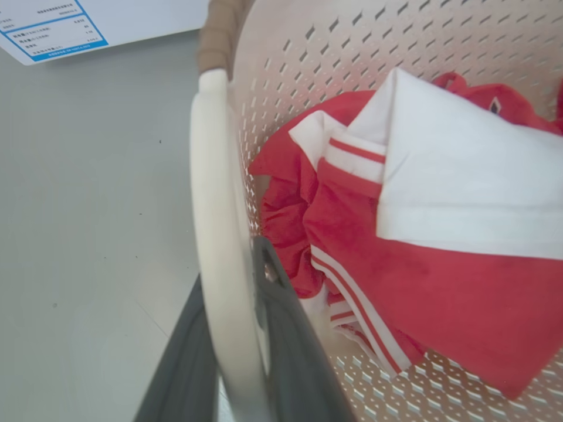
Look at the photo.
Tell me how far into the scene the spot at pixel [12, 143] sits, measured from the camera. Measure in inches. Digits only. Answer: 7.9
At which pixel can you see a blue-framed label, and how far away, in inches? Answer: [60, 29], 6.1 inches
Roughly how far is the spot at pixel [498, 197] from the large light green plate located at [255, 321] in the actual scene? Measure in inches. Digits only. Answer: Can't see any large light green plate
